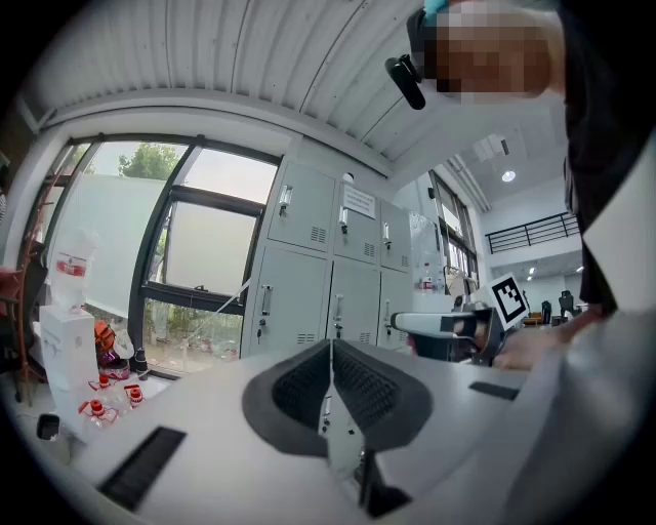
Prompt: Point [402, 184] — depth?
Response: It's roughly 171 cm from the lens.

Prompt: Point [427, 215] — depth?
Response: It's roughly 207 cm from the lens.

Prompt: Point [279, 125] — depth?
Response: It's roughly 120 cm from the lens.

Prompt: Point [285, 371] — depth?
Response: It's roughly 6 cm from the lens.

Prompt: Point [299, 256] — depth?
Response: It's roughly 62 cm from the lens.

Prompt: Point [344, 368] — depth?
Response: It's roughly 9 cm from the lens.

